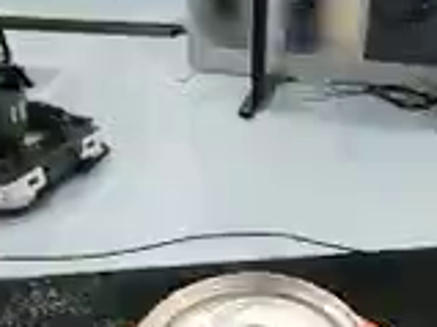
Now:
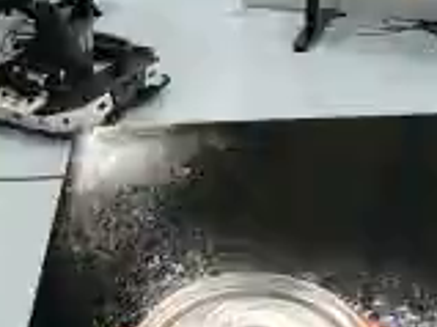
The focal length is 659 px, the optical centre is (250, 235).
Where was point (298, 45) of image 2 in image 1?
[244, 110]
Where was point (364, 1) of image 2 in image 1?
[310, 66]
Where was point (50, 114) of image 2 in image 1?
out of view
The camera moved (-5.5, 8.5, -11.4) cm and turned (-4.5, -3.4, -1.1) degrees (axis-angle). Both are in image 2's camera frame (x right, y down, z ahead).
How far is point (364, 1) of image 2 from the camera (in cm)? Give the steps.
Same point in image 1: (310, 66)
Lens distortion: small
Without the rotation = (310, 66) rotated by (4.5, 3.4, 1.1) degrees = (355, 10)
Shift in x = 355 - 364 = -9 px, too small to triangulate
Estimated depth ≈ 327.5 cm
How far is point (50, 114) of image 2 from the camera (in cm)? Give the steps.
Same point in image 1: out of view, so can't triangulate
Estimated depth ≈ 214.8 cm
